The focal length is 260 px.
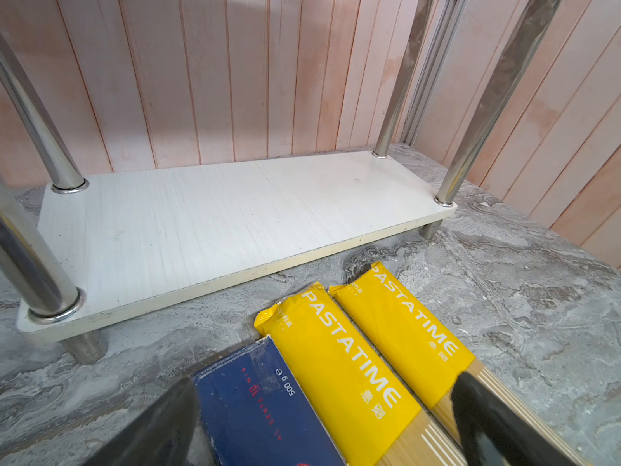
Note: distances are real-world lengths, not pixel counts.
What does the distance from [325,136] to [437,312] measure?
19.76 inches

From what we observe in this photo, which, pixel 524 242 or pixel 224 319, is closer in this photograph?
pixel 224 319

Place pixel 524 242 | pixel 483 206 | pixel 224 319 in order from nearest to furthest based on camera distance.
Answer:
pixel 224 319, pixel 524 242, pixel 483 206

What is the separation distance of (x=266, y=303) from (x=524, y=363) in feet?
1.008

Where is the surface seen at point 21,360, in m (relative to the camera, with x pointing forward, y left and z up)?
(0.229, 0.240, -0.099)

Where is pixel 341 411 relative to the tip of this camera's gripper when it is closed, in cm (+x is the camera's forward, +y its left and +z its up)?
(11.2, -2.1, -8.1)

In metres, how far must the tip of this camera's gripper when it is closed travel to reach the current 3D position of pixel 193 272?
0.180

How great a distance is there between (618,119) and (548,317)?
16.42 inches

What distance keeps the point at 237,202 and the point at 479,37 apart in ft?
2.360

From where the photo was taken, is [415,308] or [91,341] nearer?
[91,341]

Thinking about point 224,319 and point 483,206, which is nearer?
point 224,319

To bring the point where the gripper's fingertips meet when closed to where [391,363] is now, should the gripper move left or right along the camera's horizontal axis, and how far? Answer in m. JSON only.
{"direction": "right", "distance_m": 0.077}

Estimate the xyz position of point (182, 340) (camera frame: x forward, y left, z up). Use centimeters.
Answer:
(25.7, 12.3, -9.7)

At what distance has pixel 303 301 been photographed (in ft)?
0.905

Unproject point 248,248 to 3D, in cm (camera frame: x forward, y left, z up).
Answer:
(26.8, 6.1, -1.5)

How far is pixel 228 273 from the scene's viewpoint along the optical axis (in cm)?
24.2

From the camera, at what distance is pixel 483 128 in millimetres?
328

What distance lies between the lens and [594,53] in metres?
0.477

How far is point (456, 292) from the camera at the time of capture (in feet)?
1.164

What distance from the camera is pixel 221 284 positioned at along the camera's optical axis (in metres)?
0.242

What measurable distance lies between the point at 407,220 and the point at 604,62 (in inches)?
20.70

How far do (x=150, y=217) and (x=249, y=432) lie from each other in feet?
0.709

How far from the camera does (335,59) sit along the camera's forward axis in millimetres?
583

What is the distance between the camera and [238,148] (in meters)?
0.571

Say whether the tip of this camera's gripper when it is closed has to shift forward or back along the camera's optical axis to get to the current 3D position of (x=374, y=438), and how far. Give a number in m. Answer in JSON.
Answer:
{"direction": "forward", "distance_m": 0.098}

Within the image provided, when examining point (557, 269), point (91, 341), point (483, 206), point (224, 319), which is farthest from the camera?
point (483, 206)

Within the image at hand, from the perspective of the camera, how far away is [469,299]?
0.347m
